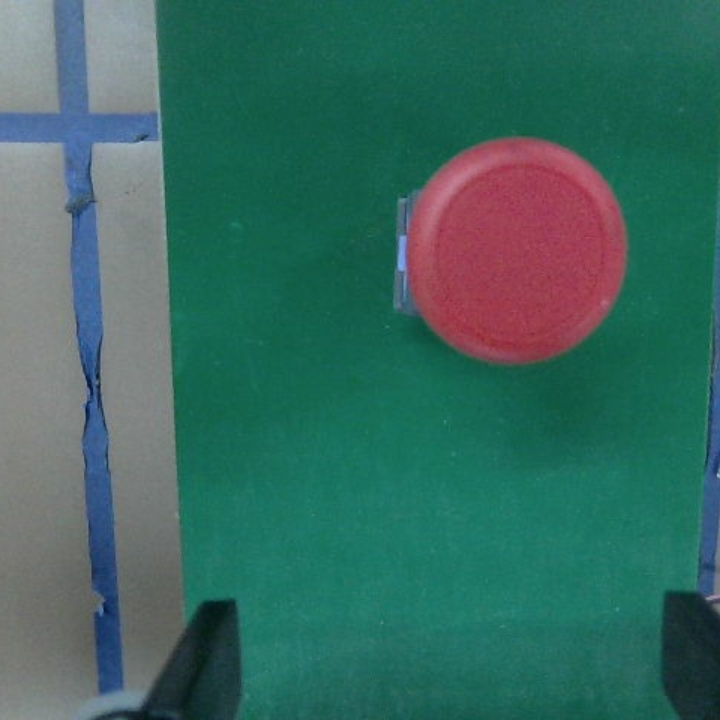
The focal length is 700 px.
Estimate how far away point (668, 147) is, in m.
0.18
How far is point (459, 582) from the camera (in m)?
0.20
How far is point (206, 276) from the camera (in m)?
0.18
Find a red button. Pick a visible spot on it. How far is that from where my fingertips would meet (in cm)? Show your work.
Where the fingertips would meet: at (445, 611), depth ≈ 16.0 cm
Red button: at (516, 228), depth ≈ 15.0 cm
Forward = object depth - fingertip depth = 15.0 - 16.0 = -1.0 cm
Right of the fingertips ≈ 1.5 cm
Down from the fingertips ≈ -8.6 cm
Total distance = √(forward² + right² + down²) = √((-1.0)² + 1.5² + (-8.6)²) = 8.8 cm
